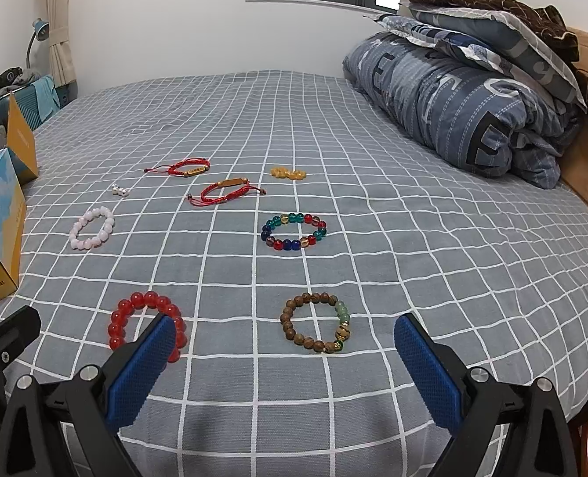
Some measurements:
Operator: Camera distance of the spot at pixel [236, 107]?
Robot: 782 millimetres
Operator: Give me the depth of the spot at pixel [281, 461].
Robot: 123 millimetres
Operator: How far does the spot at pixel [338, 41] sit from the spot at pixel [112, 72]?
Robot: 1129 millimetres
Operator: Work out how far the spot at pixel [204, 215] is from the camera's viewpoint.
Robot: 309 millimetres
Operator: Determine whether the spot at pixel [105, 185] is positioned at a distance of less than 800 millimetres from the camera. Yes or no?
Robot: yes
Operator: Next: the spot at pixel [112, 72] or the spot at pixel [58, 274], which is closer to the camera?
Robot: the spot at pixel [58, 274]
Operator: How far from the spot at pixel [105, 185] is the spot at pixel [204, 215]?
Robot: 225 millimetres
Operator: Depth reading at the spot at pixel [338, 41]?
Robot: 987 millimetres
